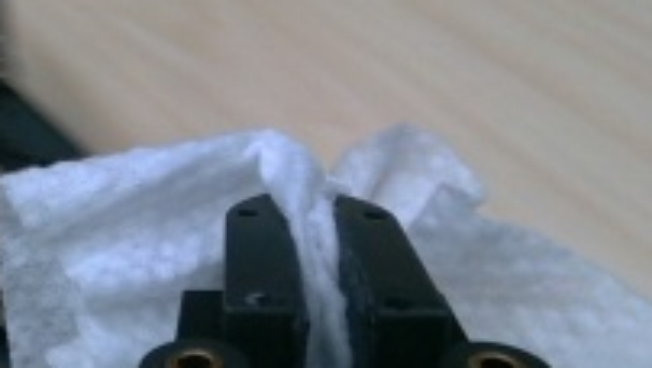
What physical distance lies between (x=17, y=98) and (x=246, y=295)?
3.98 inches

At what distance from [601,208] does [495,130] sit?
0.041 m

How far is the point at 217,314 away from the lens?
83 millimetres

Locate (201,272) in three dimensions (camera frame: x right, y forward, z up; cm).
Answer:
(-1.9, 10.4, -1.3)

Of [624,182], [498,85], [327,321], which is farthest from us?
[498,85]

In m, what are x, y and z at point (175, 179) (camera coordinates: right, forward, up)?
(-0.024, 0.110, 0.001)

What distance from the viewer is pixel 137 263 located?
0.344 ft

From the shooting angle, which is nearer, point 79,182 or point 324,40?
point 79,182

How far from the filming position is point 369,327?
0.255 feet

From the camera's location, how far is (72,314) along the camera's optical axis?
0.327 ft

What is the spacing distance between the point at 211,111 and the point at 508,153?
99mm

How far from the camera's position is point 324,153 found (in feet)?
0.756

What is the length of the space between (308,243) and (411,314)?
0.027 metres

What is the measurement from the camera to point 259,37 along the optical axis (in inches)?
10.63

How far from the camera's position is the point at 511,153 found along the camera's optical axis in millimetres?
232

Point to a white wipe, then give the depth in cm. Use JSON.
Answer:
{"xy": [101, 250], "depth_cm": 10.5}

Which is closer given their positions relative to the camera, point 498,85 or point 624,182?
point 624,182

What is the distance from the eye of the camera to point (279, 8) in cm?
28.3
